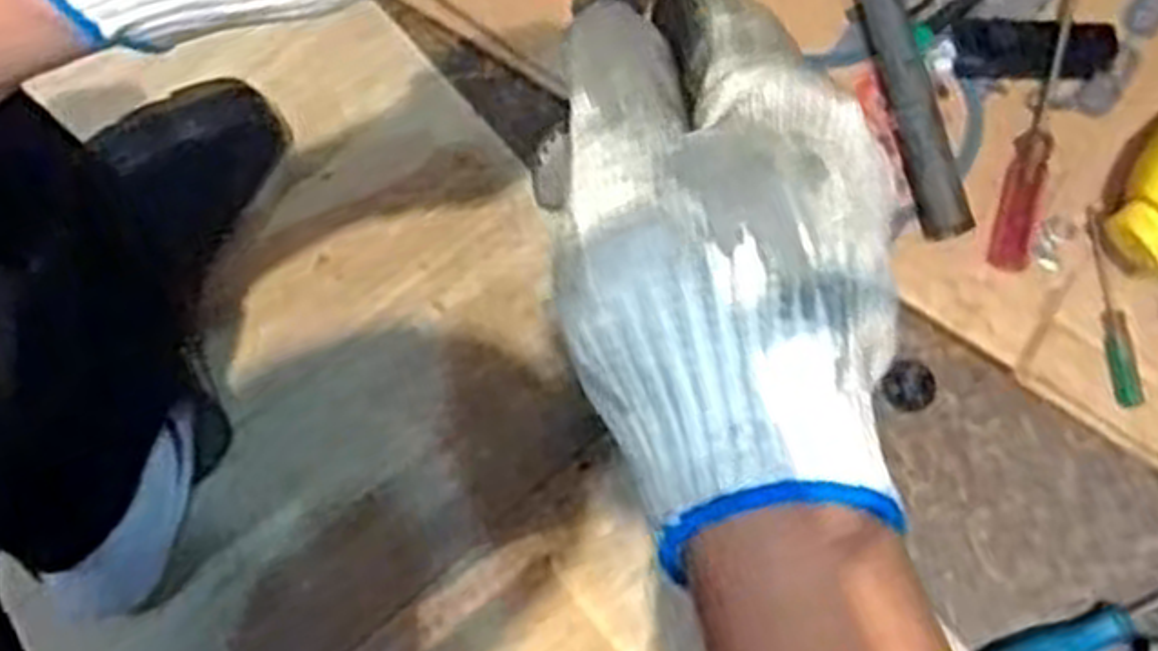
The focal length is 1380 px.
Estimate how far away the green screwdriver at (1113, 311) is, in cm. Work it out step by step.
Edges: (1089, 217), (1133, 411)
True size across the line of sight ≈ 11.2 cm
Apparent size = √((1133 − 1089)² + (411 − 217)²) = 199 px
Depth = focal length × true size ÷ apparent size = 1380 × 11.2 ÷ 199 = 77.7 cm
